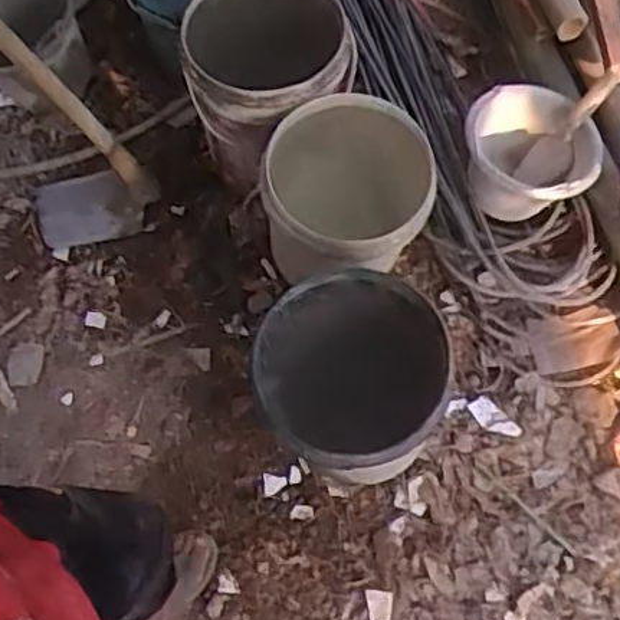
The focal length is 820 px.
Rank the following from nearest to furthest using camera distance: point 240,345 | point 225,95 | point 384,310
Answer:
point 384,310 < point 225,95 < point 240,345

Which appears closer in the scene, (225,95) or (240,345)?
(225,95)

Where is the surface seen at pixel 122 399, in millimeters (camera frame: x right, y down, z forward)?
(-372, 177, 1608)

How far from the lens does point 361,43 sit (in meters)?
1.983

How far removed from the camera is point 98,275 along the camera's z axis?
5.737 feet

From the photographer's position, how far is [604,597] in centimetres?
140.1

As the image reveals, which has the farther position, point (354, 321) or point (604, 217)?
point (604, 217)

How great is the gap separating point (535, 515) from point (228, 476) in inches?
22.29

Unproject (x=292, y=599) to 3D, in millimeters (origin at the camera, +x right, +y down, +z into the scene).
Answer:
(-31, 521, 1455)

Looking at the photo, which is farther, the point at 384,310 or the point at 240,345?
the point at 240,345

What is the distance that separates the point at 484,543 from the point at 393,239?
1.842 feet

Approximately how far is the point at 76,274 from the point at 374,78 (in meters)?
0.824

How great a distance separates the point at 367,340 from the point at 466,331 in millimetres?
351

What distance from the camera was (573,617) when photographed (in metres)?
1.390

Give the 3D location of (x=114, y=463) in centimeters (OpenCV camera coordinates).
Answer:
(-38.2, 30.1, 157.4)

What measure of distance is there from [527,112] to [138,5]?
86.8 cm

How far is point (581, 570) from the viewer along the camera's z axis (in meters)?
1.419

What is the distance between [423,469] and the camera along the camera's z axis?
151.7 cm

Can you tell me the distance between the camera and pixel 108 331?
168.6 cm

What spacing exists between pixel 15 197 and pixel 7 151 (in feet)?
0.463

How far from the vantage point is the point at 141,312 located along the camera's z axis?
169.1 cm

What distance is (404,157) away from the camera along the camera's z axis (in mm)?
1649

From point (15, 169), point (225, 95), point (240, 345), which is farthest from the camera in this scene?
point (15, 169)
